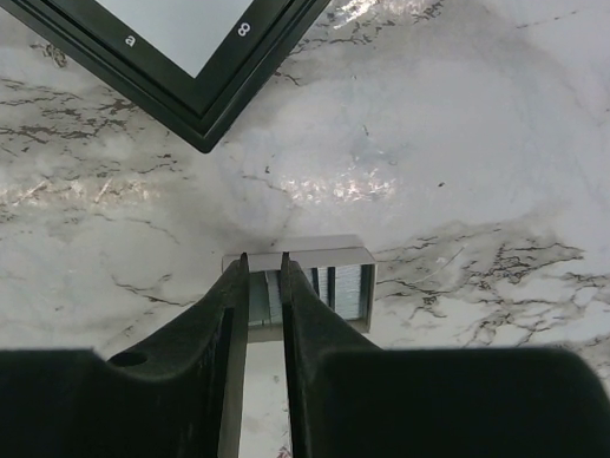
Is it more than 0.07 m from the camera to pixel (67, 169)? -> Yes
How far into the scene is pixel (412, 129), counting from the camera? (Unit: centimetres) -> 16.1 cm
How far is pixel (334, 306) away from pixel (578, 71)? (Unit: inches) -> 4.7 in
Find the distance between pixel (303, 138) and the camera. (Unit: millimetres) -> 155 mm
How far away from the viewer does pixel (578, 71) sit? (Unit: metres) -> 0.164 m
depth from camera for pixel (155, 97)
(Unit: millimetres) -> 121 mm
